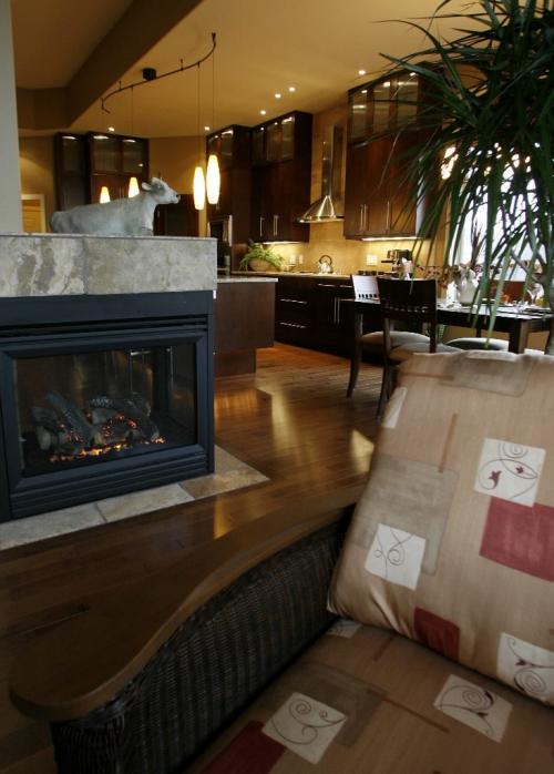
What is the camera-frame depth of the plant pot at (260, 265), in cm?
820.3
